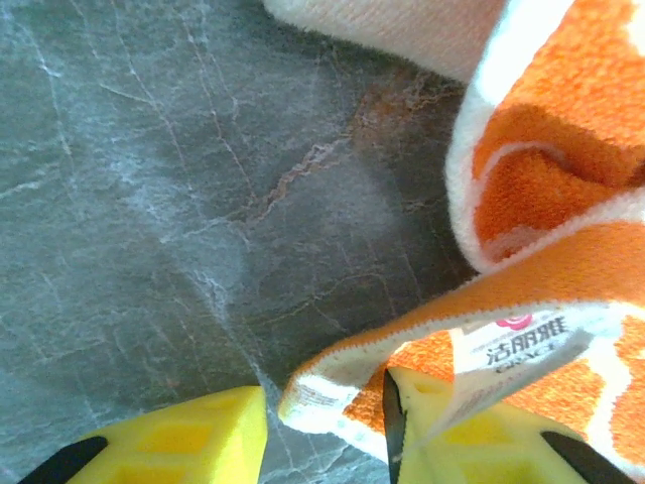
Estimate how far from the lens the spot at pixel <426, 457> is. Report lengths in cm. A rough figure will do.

~6 centimeters.

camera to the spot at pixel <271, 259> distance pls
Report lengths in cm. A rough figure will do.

~9 centimeters.

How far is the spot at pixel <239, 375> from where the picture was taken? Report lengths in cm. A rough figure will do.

~9 centimeters.

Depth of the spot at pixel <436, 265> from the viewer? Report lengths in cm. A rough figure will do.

~10 centimeters.

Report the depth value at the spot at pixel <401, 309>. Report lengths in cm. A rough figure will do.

~10 centimeters.

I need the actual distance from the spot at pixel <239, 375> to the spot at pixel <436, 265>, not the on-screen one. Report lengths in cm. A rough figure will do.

~5 centimeters.

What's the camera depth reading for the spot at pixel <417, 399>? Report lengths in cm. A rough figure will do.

~8 centimeters.

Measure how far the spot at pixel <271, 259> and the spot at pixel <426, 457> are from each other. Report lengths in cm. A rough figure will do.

~5 centimeters.

